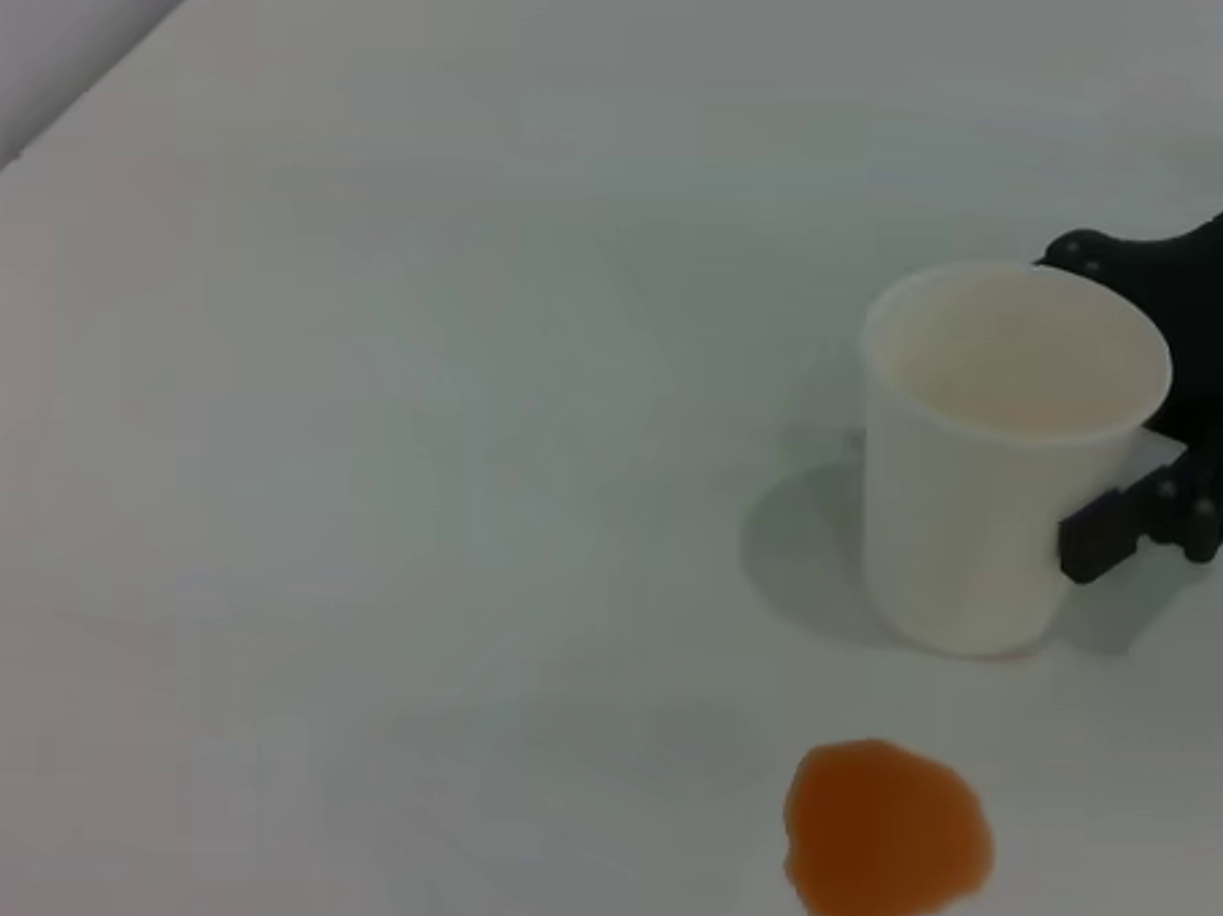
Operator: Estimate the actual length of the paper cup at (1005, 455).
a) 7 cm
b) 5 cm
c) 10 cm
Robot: c)
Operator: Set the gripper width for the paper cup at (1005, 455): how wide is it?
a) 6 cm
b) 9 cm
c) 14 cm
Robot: a)
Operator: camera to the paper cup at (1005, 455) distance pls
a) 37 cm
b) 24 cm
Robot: a)
